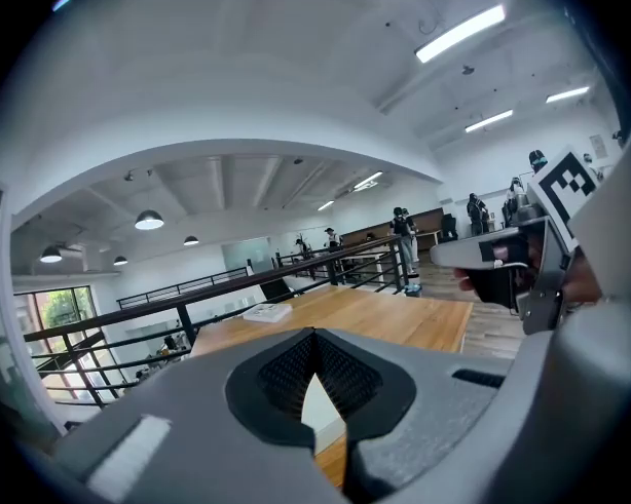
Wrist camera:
**Question:** How much more remote from the camera is the surface at (219, 188) than the surface at (411, 166)?
1. 1.68 m
2. 6.53 m
3. 3.31 m
4. 0.85 m
**Answer:** 1

**Question:** How much more remote from the camera is the surface at (378, 141) than the surface at (230, 140)?
1. 0.48 m
2. 1.04 m
**Answer:** 2

**Question:** How much more remote from the camera is the surface at (284, 284) than the surface at (301, 159)?
1. 2.59 m
2. 3.73 m
**Answer:** 2

**Question:** depth from camera for the surface at (210, 173)
1. 3.40 m
2. 13.28 m
3. 6.71 m
4. 1.72 m
**Answer:** 1

